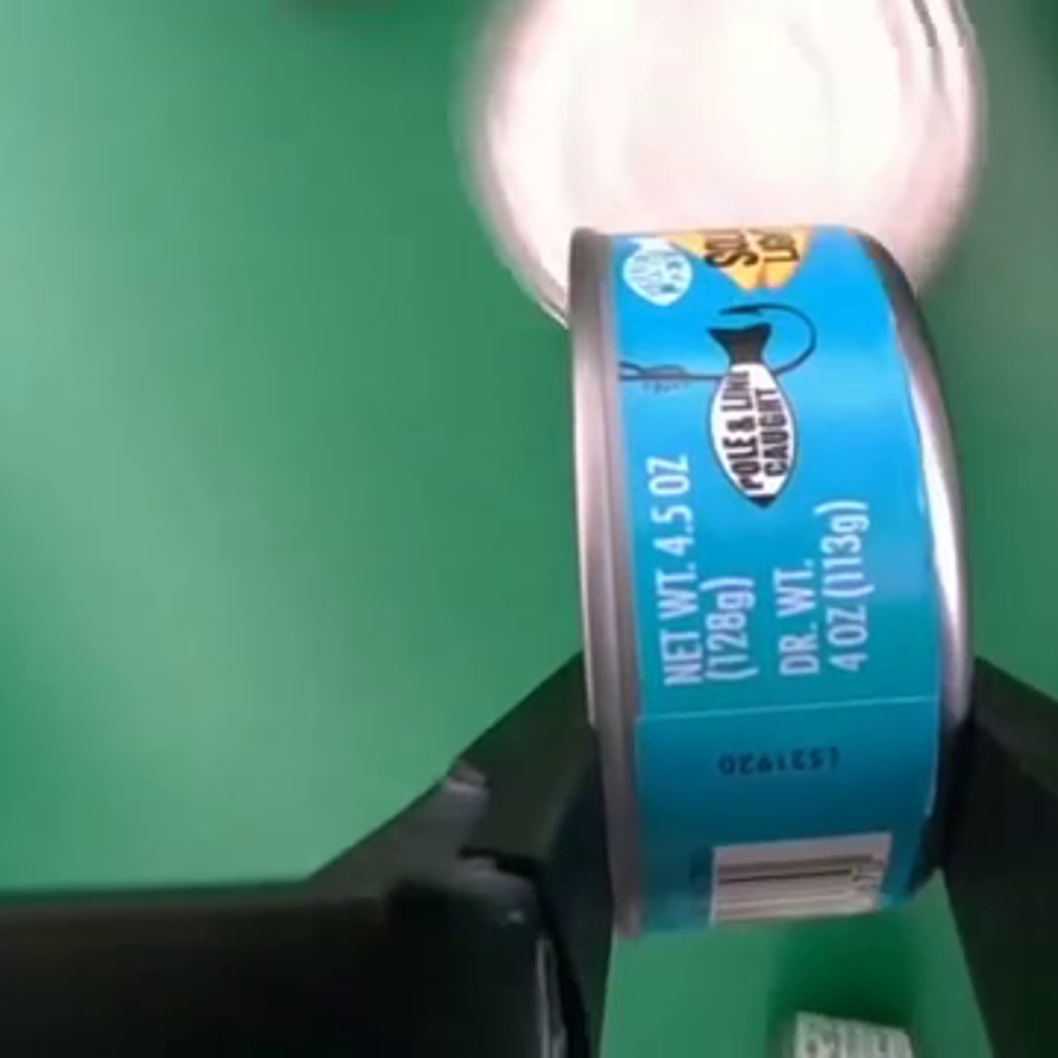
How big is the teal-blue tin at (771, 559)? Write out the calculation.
Actual size ~ 7.2 cm
Edge pixels: (751, 232), (794, 918)
Apparent size = sqrt((794 - 751)**2 + (918 - 232)**2) = 687 px
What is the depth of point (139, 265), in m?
0.23
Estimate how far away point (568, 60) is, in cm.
17.4
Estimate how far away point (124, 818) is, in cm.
26.4
